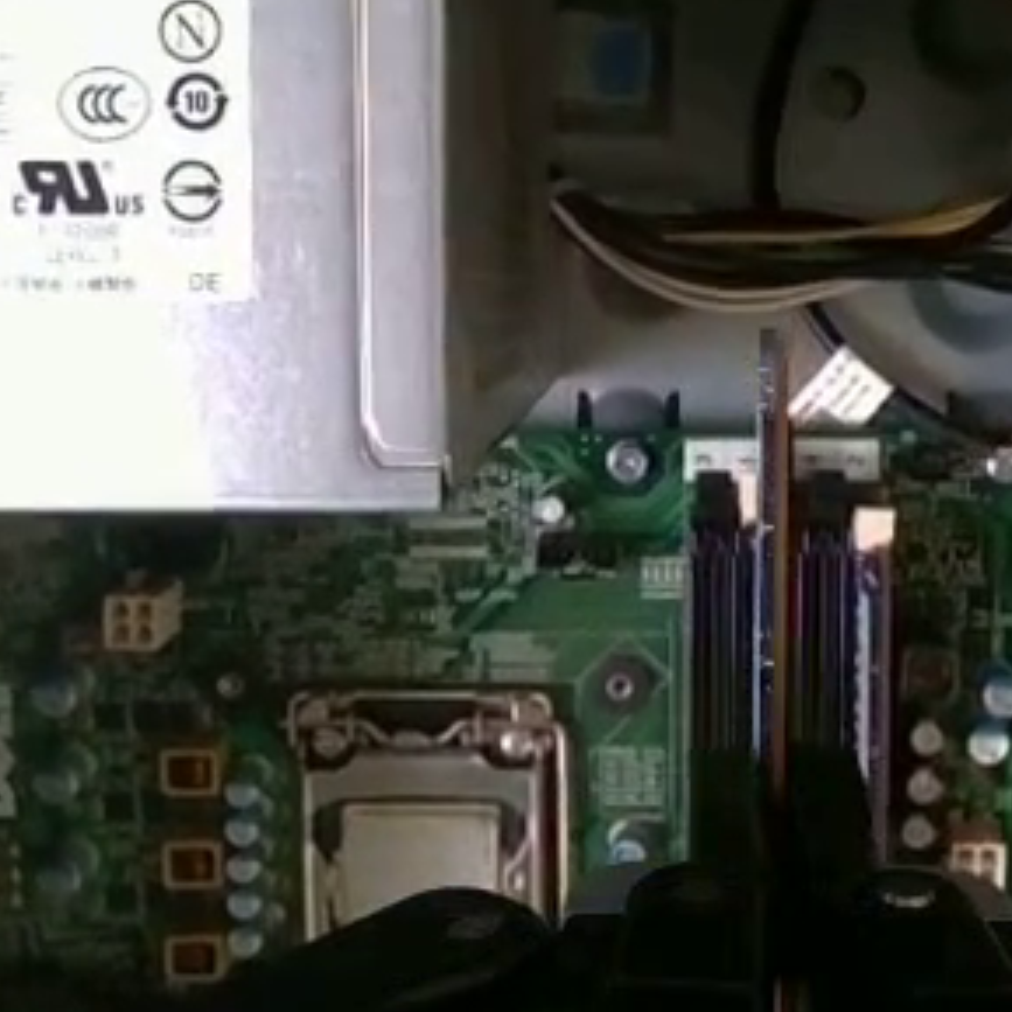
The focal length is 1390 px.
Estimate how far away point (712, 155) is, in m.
0.269
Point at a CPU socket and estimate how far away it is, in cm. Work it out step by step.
Position in the image: (432, 786)
Endpoints: (301, 814), (567, 794)
Apparent size = √((567 - 301)² + (814 - 794)²) = 267 px
True size ≈ 5.1 cm
Distance = focal length × true size / apparent size = 1390 × 5.1 / 267 = 26.6 cm
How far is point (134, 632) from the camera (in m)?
0.256
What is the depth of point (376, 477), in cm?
12.0
